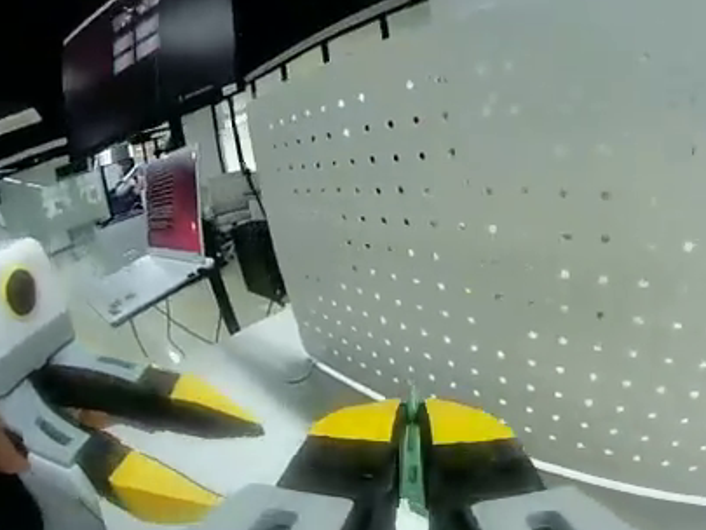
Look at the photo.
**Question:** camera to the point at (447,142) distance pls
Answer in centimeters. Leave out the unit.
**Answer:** 23.1

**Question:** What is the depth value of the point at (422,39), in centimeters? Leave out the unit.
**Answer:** 21.1

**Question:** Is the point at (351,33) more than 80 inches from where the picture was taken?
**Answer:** yes

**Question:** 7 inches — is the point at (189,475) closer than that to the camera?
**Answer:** no

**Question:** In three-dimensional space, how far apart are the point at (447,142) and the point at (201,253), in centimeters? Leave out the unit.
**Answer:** 61.8

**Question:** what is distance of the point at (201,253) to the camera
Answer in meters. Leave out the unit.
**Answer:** 0.717

